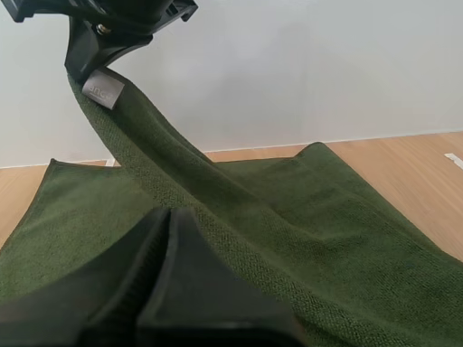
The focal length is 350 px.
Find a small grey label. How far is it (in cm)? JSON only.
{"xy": [104, 89], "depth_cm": 28.3}
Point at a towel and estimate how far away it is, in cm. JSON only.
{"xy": [338, 227], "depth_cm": 33.6}
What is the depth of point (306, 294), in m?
0.27
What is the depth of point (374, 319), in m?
0.25
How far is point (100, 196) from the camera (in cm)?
41.3
